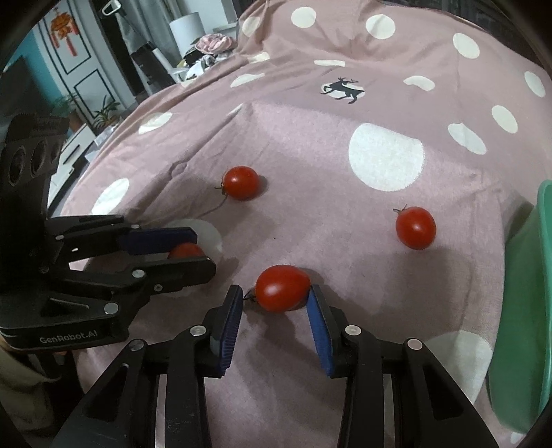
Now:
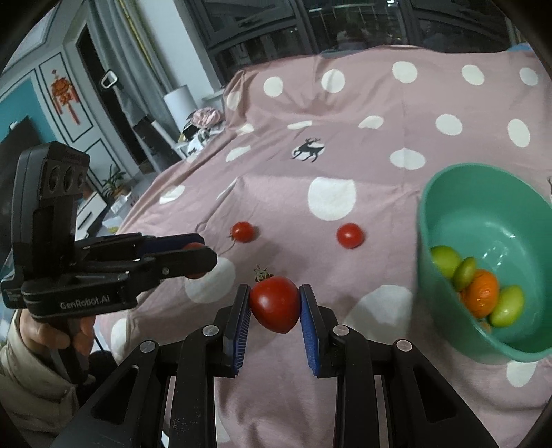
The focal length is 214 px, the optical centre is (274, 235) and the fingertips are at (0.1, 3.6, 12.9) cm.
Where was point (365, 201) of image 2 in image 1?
[434, 176]
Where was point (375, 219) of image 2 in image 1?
[448, 209]
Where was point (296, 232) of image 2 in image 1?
[325, 198]
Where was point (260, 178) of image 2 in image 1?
[278, 107]
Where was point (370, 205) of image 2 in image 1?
[440, 184]
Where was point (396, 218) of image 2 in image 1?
[478, 220]
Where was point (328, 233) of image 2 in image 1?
[378, 209]
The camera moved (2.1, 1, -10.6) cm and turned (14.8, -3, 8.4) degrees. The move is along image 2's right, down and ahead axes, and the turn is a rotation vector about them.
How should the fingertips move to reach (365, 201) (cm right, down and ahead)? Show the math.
Same point in image 1: (434, 176)
Lens distortion: too large to triangulate
Estimated depth ~ 24.7 cm
Right of the camera ~ 11.3 cm
Down from the camera ~ -4.2 cm
From the fingertips = (right, down, depth) - fingertips = (11.3, -4.2, 24.7) - (0.1, 3.6, 12.9) = (11.2, -7.8, 11.8) cm
Would the fingertips close on that exact spot? no
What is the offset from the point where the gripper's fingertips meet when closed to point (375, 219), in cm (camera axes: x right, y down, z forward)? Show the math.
Same point in image 1: (448, 209)
Lens distortion: too large to triangulate
Estimated depth ~ 23.0 cm
Right of the camera ~ 11.9 cm
Down from the camera ~ -2.0 cm
From the fingertips = (right, down, depth) - fingertips = (11.9, -2.0, 23.0) - (0.1, 3.6, 12.9) = (11.8, -5.6, 10.1) cm
Would the fingertips close on that exact spot? no
